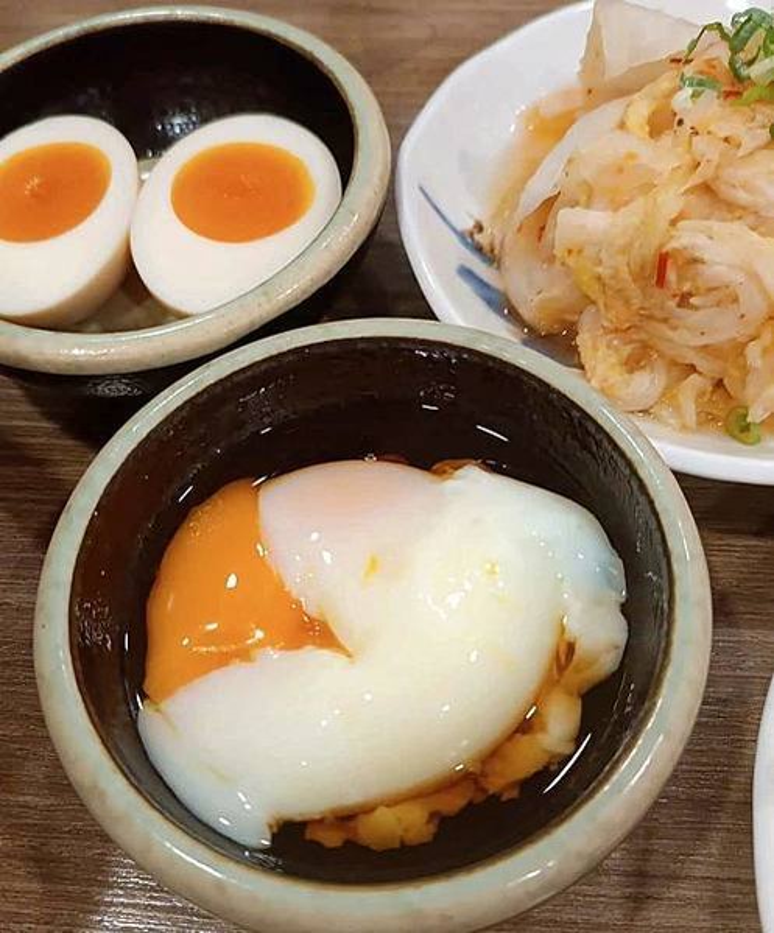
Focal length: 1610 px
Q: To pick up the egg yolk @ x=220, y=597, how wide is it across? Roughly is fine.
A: 3 centimetres
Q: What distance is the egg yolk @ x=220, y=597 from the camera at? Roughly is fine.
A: 28 centimetres
